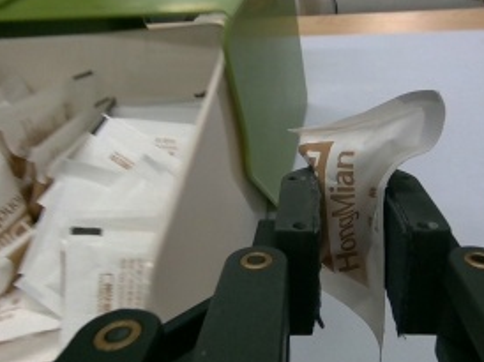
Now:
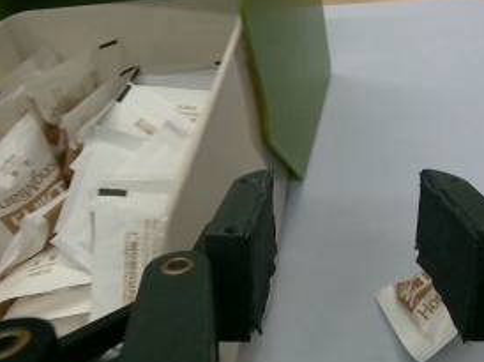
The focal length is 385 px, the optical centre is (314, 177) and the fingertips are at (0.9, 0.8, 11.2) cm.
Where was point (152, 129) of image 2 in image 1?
[129, 163]
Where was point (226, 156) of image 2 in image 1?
[210, 190]
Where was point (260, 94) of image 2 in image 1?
[241, 127]
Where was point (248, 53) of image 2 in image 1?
[229, 86]
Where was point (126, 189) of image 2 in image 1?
[101, 227]
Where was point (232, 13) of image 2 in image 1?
[214, 47]
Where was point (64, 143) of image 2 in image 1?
[31, 177]
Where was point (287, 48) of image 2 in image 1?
[266, 80]
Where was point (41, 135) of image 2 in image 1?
[6, 168]
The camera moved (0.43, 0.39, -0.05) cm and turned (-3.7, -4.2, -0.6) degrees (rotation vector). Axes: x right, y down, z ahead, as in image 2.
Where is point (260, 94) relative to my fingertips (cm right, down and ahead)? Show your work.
Match in image 1: (241, 127)
Lens distortion: small
With the camera's turn undone = (241, 127) rotated by (3.7, 4.2, 0.6) degrees = (270, 102)
Parallax in x = 270 - 260 = 10 px
Pixels from centre = 270 - 314 = -44 px
Depth = (focal length × move right - pixels from centre × move ahead) / parallax = (385 × 0.43 - (-44) × (-0.05)) / 10 = (165.55 - 2.2) / 10 = 163.35 / 10 = 16.3 cm
Right of the camera = (x - centre x) × depth / focal length = (260 - 314) × 16.3 / 385 = -2.3 cm
Down from the camera = (y - centre y) × depth / focal length = (94 - 177) × 16.3 / 385 = -3.5 cm
From the fingertips = (right, down, depth) - fingertips = (-2.3, -3.5, 16.3) - (0.9, 0.8, 11.2) = (-3.2, -4.3, 5.1) cm
Between the fingers? no
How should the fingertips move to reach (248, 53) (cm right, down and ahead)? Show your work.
Match in image 1: (229, 86)
Lens distortion: small
With the camera's turn undone = (229, 86) rotated by (3.7, 4.2, 0.6) degrees = (258, 60)
Parallax in x = 258 - 248 = 10 px
Pixels from centre = 258 - 314 = -56 px
Depth = (focal length × move right - pixels from centre × move ahead) / parallax = (385 × 0.43 - (-56) × (-0.05)) / 10 = (165.55 - 2.8) / 10 = 162.75 / 10 = 16.3 cm
Right of the camera = (x - centre x) × depth / focal length = (248 - 314) × 16.3 / 385 = -2.8 cm
Down from the camera = (y - centre y) × depth / focal length = (53 - 177) × 16.3 / 385 = -5.2 cm
From the fingertips = (right, down, depth) - fingertips = (-2.8, -5.2, 16.3) - (0.9, 0.8, 11.2) = (-3.7, -6.0, 5.1) cm
Between the fingers? no
